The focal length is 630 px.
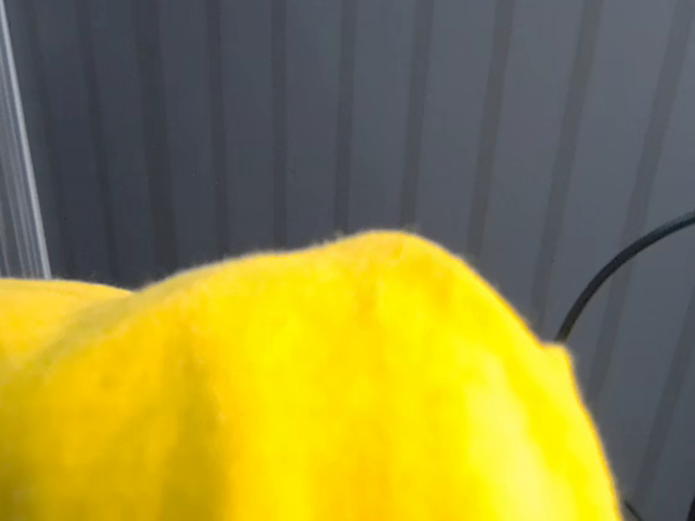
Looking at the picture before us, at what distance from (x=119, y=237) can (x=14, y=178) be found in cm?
11.2

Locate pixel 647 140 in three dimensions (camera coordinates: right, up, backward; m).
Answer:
(0.209, 0.077, -0.456)

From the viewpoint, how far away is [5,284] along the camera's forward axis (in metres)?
0.088

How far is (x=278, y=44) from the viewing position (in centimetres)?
51.0

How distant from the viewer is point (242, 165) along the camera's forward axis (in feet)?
1.820

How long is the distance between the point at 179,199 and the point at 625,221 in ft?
1.240

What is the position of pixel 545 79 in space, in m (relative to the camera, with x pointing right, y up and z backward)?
(0.139, 0.117, -0.461)

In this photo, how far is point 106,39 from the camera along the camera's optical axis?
0.554 metres

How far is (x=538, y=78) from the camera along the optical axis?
0.463 metres

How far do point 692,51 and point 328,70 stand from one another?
25.2 centimetres

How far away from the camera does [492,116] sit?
0.481 metres

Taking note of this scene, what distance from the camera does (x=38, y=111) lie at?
60.0cm

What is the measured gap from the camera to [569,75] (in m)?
0.456

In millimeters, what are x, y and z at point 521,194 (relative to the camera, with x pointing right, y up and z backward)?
(133, 45, -492)

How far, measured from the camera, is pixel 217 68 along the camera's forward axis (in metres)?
0.533
